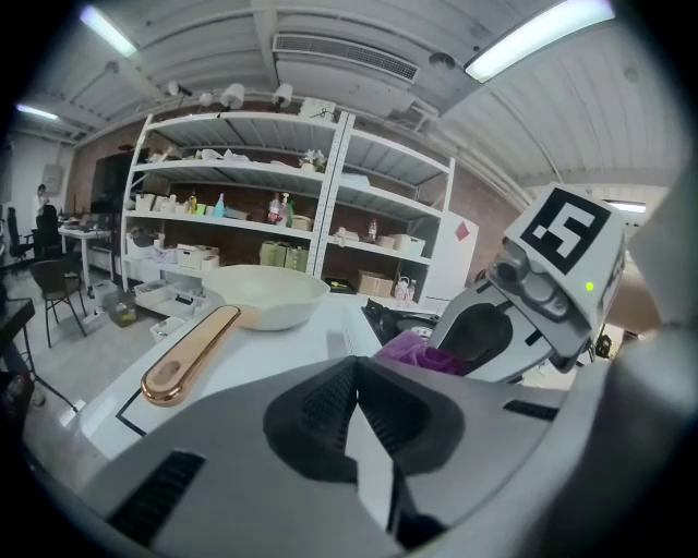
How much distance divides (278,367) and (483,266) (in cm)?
316.3

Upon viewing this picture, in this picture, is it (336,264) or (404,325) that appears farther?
(336,264)

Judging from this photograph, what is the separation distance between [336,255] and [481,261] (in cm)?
236.0

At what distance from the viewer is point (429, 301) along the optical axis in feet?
4.988

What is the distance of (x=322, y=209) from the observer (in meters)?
1.096

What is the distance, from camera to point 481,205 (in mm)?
2100

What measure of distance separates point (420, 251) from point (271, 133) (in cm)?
171.6

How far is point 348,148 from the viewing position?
1261mm

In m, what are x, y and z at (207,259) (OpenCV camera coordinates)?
(-1.159, -0.145, 1.073)

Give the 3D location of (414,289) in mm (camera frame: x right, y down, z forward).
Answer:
(612, 112, 1555)

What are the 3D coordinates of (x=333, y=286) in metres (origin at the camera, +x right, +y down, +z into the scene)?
(-0.162, 0.069, 1.384)

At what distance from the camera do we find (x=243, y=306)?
0.684 ft

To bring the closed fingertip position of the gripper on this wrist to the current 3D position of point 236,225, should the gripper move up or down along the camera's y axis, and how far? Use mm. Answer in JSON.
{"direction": "up", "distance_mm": 429}

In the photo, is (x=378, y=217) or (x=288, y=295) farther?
(x=378, y=217)

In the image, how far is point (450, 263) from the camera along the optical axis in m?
1.469

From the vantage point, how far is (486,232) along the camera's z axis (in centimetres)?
222.8

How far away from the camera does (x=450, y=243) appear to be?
142.0 cm

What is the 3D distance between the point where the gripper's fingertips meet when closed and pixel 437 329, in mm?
86

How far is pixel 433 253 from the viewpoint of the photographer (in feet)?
4.470

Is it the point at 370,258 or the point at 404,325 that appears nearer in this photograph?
the point at 404,325

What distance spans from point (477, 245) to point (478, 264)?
30.9 centimetres

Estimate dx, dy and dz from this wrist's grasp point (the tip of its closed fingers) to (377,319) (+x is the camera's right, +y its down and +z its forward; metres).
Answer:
(0.041, 0.027, 0.198)

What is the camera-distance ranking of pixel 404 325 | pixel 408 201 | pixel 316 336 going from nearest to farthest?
1. pixel 404 325
2. pixel 316 336
3. pixel 408 201

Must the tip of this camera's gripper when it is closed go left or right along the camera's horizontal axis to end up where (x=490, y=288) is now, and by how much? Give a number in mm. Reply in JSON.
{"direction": "right", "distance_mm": 119}

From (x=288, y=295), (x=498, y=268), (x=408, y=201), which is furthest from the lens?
(x=408, y=201)

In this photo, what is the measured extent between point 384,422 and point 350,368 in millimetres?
39

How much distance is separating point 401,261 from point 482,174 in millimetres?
1835
